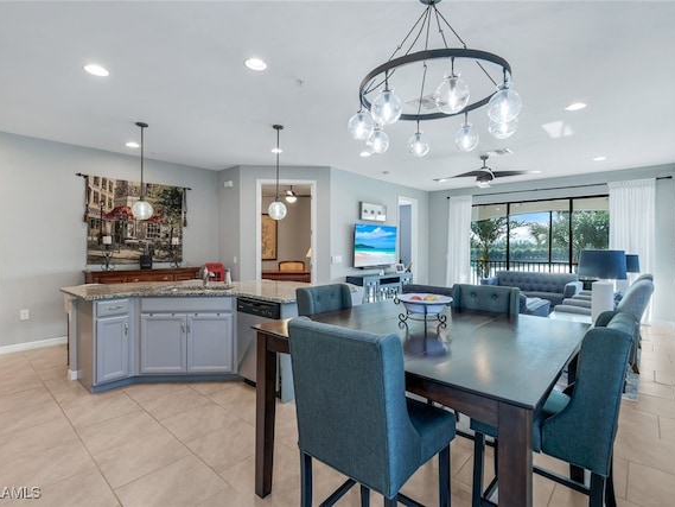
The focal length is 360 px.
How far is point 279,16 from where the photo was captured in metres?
2.14

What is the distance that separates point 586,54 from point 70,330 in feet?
16.0

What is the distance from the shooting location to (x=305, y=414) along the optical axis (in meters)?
1.47

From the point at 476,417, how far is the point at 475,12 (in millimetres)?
2130

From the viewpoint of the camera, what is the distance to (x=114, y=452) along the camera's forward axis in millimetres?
2293

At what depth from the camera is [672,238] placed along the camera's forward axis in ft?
19.1

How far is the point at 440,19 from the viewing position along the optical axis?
2136 mm

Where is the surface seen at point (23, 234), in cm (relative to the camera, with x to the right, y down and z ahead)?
(-389, -23, 449)

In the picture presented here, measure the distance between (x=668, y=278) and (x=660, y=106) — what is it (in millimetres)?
3786

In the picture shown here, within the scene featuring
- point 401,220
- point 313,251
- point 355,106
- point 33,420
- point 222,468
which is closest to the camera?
point 222,468

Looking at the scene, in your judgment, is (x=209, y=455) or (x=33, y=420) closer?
(x=209, y=455)

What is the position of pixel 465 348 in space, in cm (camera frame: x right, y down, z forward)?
(57, 42, 160)

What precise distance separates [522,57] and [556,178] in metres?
5.27

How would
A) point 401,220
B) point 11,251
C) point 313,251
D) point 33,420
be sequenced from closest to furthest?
1. point 33,420
2. point 11,251
3. point 313,251
4. point 401,220

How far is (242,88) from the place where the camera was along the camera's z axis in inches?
123

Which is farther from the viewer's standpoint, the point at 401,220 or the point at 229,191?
the point at 401,220

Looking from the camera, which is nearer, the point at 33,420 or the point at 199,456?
the point at 199,456

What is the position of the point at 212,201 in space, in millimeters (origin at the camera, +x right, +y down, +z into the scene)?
(-2184, -914, 6351)

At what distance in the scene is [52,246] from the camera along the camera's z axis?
15.5 feet

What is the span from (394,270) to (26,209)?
596cm

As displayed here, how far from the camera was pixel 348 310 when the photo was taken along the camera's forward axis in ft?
8.16

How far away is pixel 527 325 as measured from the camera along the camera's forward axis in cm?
203

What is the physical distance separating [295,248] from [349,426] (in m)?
8.62
